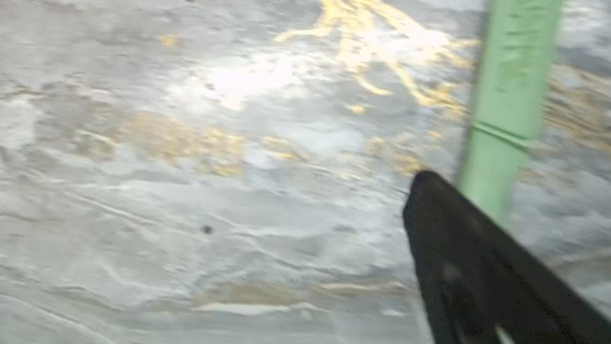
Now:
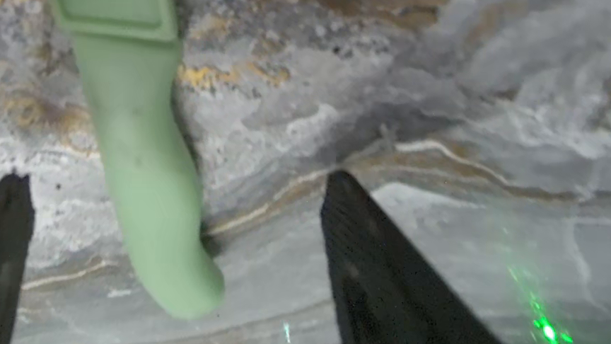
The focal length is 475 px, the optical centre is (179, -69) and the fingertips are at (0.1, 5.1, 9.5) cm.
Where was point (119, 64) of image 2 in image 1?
[495, 152]
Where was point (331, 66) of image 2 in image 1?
[605, 189]
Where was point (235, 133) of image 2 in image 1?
[530, 214]
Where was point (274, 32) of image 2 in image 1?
[576, 160]
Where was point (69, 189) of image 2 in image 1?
[401, 220]
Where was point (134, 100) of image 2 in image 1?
[492, 173]
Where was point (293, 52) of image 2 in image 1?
[585, 174]
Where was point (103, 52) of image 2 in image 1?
[489, 143]
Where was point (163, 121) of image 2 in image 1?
[500, 191]
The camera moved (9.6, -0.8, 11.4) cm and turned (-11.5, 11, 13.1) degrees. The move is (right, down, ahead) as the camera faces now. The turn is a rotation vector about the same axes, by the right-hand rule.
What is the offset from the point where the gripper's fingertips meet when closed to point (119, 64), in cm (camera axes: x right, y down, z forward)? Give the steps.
Match in image 1: (495, 152)
Lens distortion: small
With the camera's turn undone = (495, 152) rotated by (11.5, -11, -13.1) degrees = (390, -25)
Shift in x = 390 - 119 = 271 px
Pixels from centre = 390 - 179 = 211 px
Depth = (focal length * move right - pixels from centre * move ahead) / shift = (475 * 9.6 - 211 * 11.4) / 271 = (4560 - 2405.4) / 271 = 2154.6 / 271 = 8.0 cm
Right of the camera = (x - centre x) * depth / focal length = (119 - 179) * 8.0 / 475 = -1.0 cm
Down from the camera = (y - centre y) * depth / focal length = (64 - (-69)) * 8.0 / 475 = 2.2 cm
Offset = (right, down, depth) - fingertips = (-1.0, 2.2, 8.0) - (0.1, 5.1, 9.5) = (-1.1, -2.9, -1.5) cm
Between the fingers? no
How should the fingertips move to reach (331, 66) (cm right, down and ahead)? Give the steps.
Match in image 1: (605, 189)
Lens distortion: small
With the camera's turn undone = (605, 189) rotated by (11.5, -11, -13.1) degrees = (472, -20)
Shift in x = 472 - 331 = 141 px
Pixels from centre = 472 - 179 = 293 px
Depth = (focal length * move right - pixels from centre * move ahead) / shift = (475 * 9.6 - 293 * 11.4) / 141 = (4560 - 3340.2) / 141 = 1219.8 / 141 = 8.7 cm
Right of the camera: about 2.8 cm
Down from the camera: about 2.3 cm
Offset = (right, down, depth) - fingertips = (2.8, 2.3, 8.7) - (0.1, 5.1, 9.5) = (2.7, -2.8, -0.8) cm
Between the fingers? no
